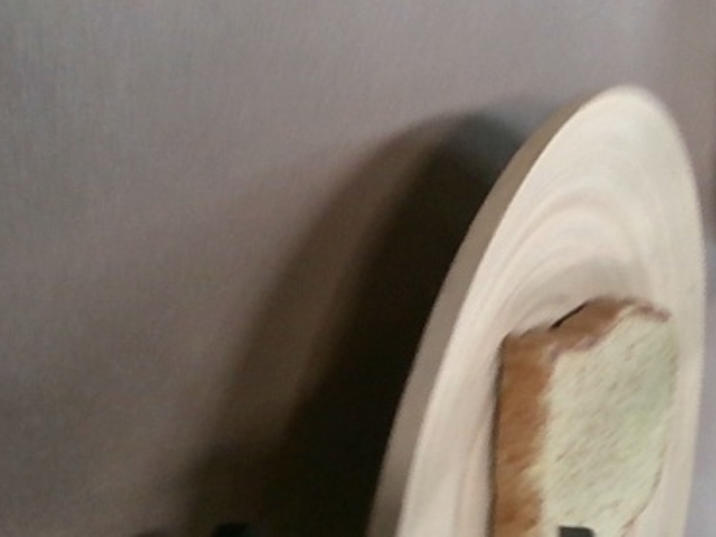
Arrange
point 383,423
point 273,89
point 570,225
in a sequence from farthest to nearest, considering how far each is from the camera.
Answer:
point 570,225, point 383,423, point 273,89

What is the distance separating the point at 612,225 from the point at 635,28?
16.3cm

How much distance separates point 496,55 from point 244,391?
15.4 centimetres

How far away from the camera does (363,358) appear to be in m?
0.21

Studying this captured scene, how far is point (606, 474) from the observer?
0.914 feet

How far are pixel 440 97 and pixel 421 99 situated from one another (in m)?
0.01

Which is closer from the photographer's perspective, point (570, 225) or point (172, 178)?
point (172, 178)

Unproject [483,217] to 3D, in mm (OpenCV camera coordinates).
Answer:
(31, -13, 185)

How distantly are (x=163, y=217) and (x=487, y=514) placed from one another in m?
0.15

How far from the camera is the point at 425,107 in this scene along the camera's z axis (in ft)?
0.75

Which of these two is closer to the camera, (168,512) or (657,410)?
(168,512)

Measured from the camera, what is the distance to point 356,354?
209 millimetres

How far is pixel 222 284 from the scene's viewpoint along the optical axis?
167 millimetres

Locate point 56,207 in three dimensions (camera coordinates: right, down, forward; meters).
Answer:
(-0.051, -0.010, 0.136)

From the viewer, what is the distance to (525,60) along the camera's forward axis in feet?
0.92

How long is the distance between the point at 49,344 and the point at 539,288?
0.15m

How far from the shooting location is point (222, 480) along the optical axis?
0.17 metres

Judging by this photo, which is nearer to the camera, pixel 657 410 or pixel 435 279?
pixel 435 279

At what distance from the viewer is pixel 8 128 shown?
0.421ft

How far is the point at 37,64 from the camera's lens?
131 mm

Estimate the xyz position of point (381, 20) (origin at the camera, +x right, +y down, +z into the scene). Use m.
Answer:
(0.007, -0.067, 0.206)

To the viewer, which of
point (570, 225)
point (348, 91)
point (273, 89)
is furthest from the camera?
point (570, 225)

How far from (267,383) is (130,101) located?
71 millimetres
